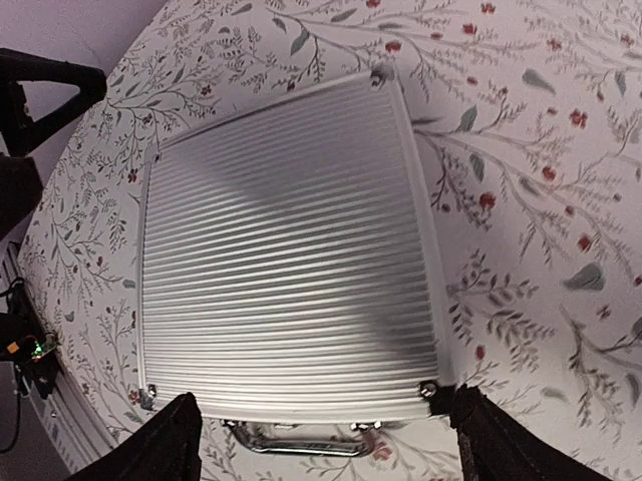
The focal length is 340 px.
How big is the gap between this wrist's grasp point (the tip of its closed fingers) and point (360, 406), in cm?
6.9

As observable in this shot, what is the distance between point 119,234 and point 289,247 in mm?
247

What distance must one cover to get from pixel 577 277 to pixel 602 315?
33 mm

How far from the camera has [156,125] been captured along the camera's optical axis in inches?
13.79

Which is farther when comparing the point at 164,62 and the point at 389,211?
the point at 164,62

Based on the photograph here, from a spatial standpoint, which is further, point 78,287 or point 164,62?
point 164,62

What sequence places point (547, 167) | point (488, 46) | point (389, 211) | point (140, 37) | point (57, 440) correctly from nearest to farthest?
point (389, 211)
point (547, 167)
point (488, 46)
point (57, 440)
point (140, 37)

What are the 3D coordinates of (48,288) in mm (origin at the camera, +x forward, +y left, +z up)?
(364, 377, -68)

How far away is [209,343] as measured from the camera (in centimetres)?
18.8

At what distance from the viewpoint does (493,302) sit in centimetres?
20.0

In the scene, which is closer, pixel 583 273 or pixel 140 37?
pixel 583 273

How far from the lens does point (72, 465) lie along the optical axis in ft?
0.929

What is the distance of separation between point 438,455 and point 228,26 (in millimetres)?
482

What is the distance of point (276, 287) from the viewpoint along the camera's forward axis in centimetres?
18.3

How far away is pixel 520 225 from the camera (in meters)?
0.205

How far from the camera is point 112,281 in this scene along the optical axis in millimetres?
316

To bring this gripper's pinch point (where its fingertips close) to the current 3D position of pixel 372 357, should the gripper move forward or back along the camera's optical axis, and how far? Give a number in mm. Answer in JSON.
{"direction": "forward", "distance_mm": 64}

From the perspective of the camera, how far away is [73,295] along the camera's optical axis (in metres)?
0.338

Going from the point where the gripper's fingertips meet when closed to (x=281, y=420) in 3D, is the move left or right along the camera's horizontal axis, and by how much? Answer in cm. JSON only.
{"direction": "left", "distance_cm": 2.3}

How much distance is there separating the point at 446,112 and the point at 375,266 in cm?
15.0

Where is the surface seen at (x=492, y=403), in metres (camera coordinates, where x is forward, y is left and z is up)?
(0.076, -0.045, -0.044)

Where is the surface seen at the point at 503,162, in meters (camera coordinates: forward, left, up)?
(0.218, -0.129, 0.054)

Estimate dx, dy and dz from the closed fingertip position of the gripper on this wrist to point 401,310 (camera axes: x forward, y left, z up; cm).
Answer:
(6.5, -3.6, 1.8)

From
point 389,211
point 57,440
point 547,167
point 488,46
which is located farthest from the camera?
point 57,440

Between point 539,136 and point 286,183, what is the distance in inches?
7.42

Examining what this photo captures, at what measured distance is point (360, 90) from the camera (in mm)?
196

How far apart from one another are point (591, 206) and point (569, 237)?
0.031 meters
